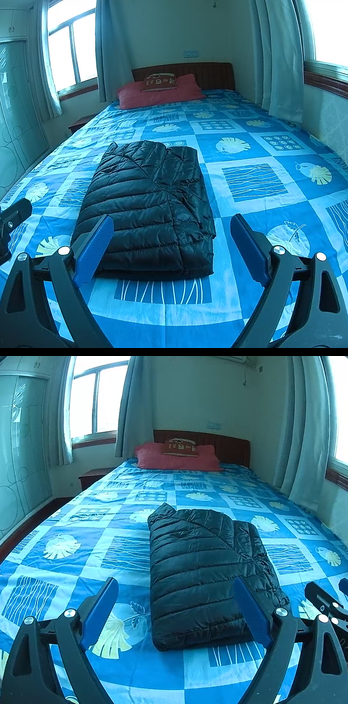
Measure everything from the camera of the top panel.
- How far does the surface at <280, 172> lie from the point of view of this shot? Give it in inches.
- about 16.8 inches
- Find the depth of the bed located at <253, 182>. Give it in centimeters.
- about 41.5 centimeters
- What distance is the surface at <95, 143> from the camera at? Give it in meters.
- about 0.792 meters
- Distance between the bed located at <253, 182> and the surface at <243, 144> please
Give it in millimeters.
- about 239 millimeters
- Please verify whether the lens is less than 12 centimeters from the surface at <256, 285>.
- nope
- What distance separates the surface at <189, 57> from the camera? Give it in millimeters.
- about 1552 millimeters
